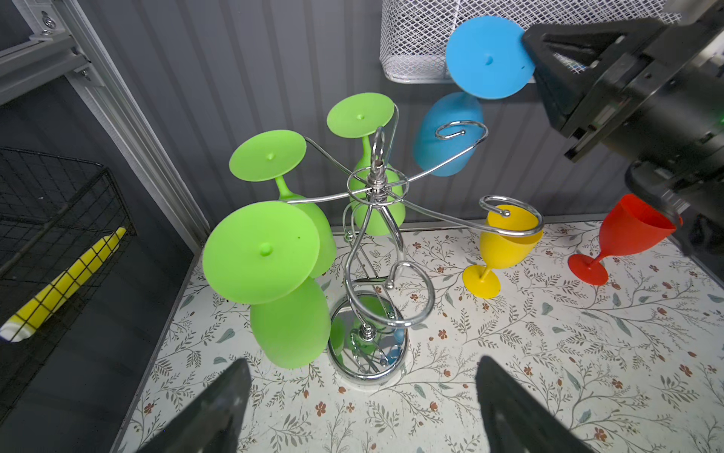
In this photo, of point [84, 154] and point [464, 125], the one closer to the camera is point [464, 125].
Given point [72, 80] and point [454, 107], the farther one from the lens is point [72, 80].
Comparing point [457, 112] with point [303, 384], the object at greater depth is point [303, 384].
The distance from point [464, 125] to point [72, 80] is 0.537 meters.
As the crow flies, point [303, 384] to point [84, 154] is 0.465 meters.
